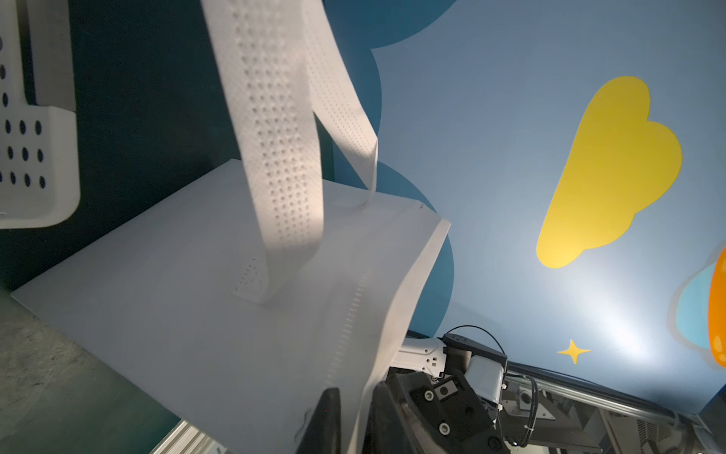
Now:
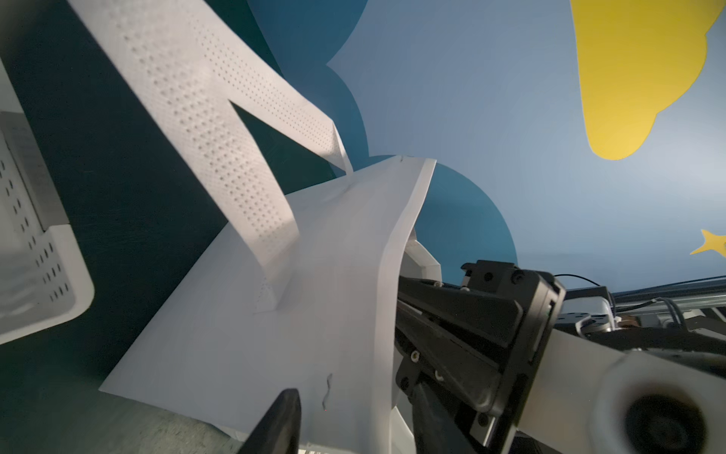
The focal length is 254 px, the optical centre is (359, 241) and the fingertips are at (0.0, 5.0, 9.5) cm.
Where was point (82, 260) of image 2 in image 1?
[76, 160]
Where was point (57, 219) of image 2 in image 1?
[64, 102]
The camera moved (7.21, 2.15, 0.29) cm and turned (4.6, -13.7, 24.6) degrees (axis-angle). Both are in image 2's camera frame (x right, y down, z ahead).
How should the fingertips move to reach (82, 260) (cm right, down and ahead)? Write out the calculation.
Match in image 1: (76, 160)
Lens distortion: small
With the camera's turn undone = (76, 160) rotated by (-4.6, 13.7, -24.6) degrees = (183, 283)
Shift in x = 183 - 82 = 101 px
Pixels from centre = 183 - 359 = -176 px
Depth = (focal length · move right - pixels from centre · move ahead) / shift = (254 · 7.21 - (-176) · 0.29) / 101 = (1831.34 - (-51.04)) / 101 = 1882.38 / 101 = 18.6 cm
Right of the camera ≈ -20.3 cm
Down from the camera ≈ 1.2 cm
From the fingertips = (right, down, depth) - fingertips = (-20.3, 1.2, 18.6) - (0.0, 5.0, 9.5) = (-20.3, -3.8, 9.1) cm
Between the fingers? no
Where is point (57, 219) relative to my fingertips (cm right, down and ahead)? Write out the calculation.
Match in image 1: (64, 102)
Lens distortion: small
With the camera's turn undone = (64, 102) rotated by (-4.6, 13.7, -24.6) degrees = (162, 245)
Shift in x = 162 - 57 = 105 px
Pixels from centre = 162 - 359 = -197 px
Depth = (focal length · move right - pixels from centre · move ahead) / shift = (254 · 7.21 - (-197) · 0.29) / 105 = (1831.34 - (-57.13)) / 105 = 1888.47 / 105 = 18.0 cm
Right of the camera = (x - centre x) · depth / focal length = (57 - 359) · 18.0 / 254 = -21.4 cm
Down from the camera = (y - centre y) · depth / focal length = (219 - 241) · 18.0 / 254 = -1.6 cm
From the fingertips = (right, down, depth) - fingertips = (-21.4, -1.6, 18.0) - (0.0, 5.0, 9.5) = (-21.4, -6.6, 8.5) cm
Between the fingers? no
